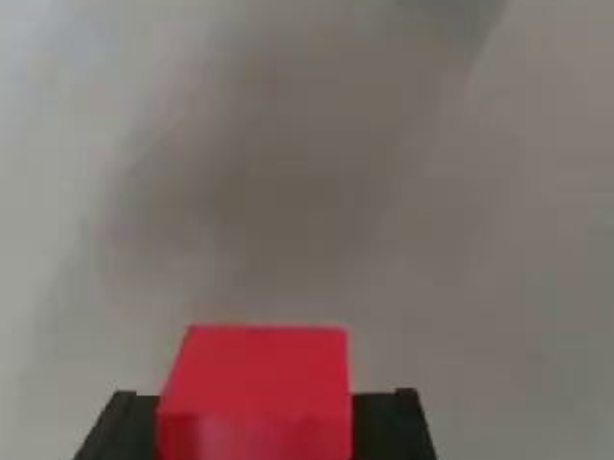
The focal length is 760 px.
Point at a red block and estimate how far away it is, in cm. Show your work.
Pixel: (254, 416)
Endpoints: (158, 447), (349, 450)
Apparent size = √((349 - 158)² + (450 - 447)²) = 191 px
True size ≈ 3.1 cm
Distance = focal length · true size / apparent size = 760 · 3.1 / 191 = 12.3 cm
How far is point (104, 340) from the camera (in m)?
0.26
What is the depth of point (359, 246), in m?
0.27
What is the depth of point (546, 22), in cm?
25.7
